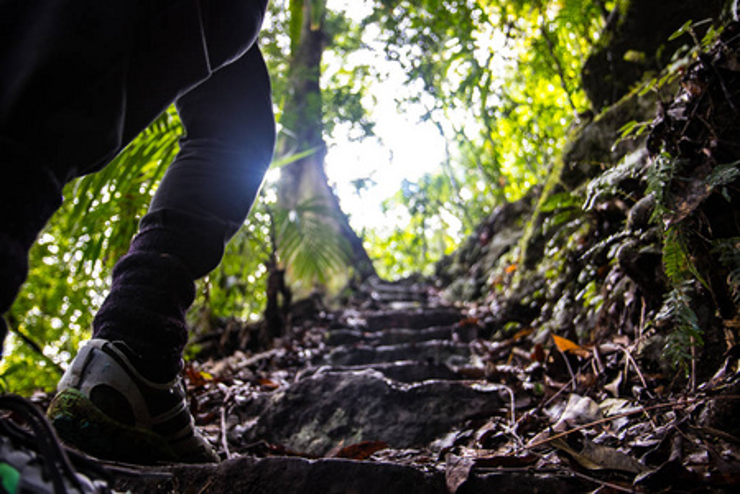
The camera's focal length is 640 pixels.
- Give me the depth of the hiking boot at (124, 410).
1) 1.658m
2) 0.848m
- 2
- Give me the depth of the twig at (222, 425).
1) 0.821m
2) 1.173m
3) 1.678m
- 2
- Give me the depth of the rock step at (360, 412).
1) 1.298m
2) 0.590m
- 1
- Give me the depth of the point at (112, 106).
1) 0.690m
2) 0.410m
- 1
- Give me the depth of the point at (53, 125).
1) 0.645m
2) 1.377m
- 1
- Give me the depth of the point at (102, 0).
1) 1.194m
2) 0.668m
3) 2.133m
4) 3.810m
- 2
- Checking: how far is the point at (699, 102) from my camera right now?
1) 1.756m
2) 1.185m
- 2
